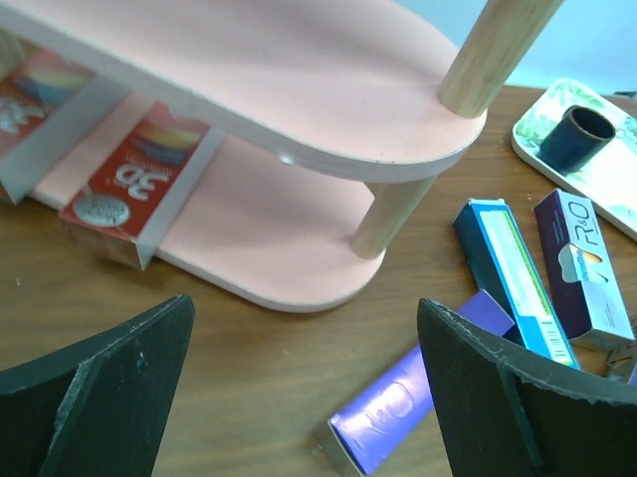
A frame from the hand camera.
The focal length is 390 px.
Any idea how far the surface at column 31, row 219 is from the surface at column 201, row 101 in mm?
A string stretched from the surface at column 31, row 219 to the surface at column 201, row 101 would measure 247 mm.

distance the surface at column 518, row 145 and the surface at column 617, row 356
[mm]
Straight-line distance, the surface at column 518, row 145 to the surface at column 617, row 356: 301 mm.

farther from camera: the surface at column 31, row 219 than the surface at column 506, row 363?
Yes.

Report the depth value at the surface at column 201, row 101. [mm]
Measured from the camera, the surface at column 201, row 101 is 175 mm away.

Along the viewing direction, how far away is the surface at column 617, row 356 in mm?
The surface at column 617, row 356 is at a depth of 384 mm.

